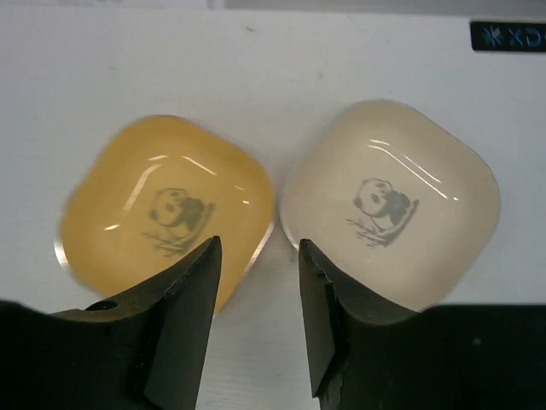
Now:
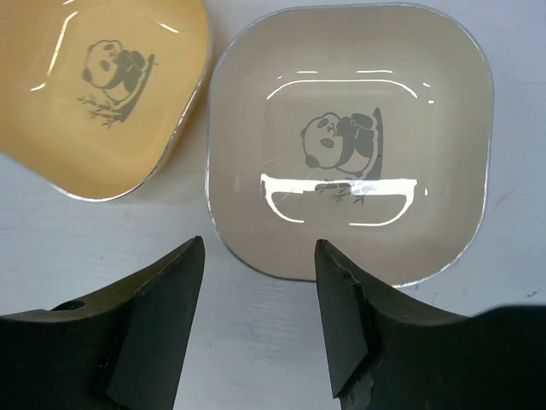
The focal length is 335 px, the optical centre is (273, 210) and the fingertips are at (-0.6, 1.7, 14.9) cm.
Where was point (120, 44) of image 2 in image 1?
[185, 192]
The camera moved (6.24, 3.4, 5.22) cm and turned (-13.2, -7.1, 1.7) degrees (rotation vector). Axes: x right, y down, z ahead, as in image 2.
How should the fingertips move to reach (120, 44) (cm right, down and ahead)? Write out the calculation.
Same point in image 1: (185, 192)
Lens distortion: small
Without the rotation = (185, 192) rotated by (13.2, 7.1, -1.7) degrees = (224, 116)
Disparity in x = 224 - 120 = 104 px
Pixels from centre = 224 - 273 = -49 px
Depth = (focal length * move right - pixels from centre * move ahead) / disparity = (335 * 6.24 - (-49) * 5.22) / 104 = (2090.4 - (-255.78)) / 104 = 2346.18 / 104 = 22.6 cm
Right of the camera = (x - centre x) * depth / focal length = (120 - 273) * 22.6 / 335 = -10.3 cm
Down from the camera = (y - centre y) * depth / focal length = (44 - 210) * 22.6 / 335 = -11.2 cm
From the fingertips = (right, down, depth) - fingertips = (-10.3, -11.2, 22.6) - (-0.6, 1.7, 14.9) = (-9.7, -12.9, 7.7) cm
If I closed now, would that point be between the fingertips? no
